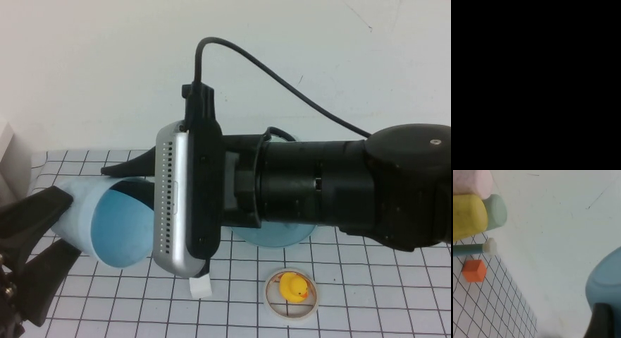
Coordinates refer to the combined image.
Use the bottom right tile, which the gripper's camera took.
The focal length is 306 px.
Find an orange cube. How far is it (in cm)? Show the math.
Location: (474, 270)
Opposite edges: (474, 259), (474, 282)
Size in the image = 282 - 259 = 23 px
Actual size ~ 5.4 cm
Distance = focal length * actual size / size in the image = 306 * 5.4 / 23 = 71.8 cm
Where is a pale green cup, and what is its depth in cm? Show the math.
Location: (496, 212)
Opposite edges: (493, 193), (497, 227)
Size in the image = sqrt((497 - 493)**2 + (227 - 193)**2) = 34 px
Actual size ~ 6.4 cm
Distance = focal length * actual size / size in the image = 306 * 6.4 / 34 = 57.6 cm
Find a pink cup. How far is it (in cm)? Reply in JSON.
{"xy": [458, 177], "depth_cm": 51.6}
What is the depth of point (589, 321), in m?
0.097
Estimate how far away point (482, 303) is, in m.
0.792
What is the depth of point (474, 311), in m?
0.752
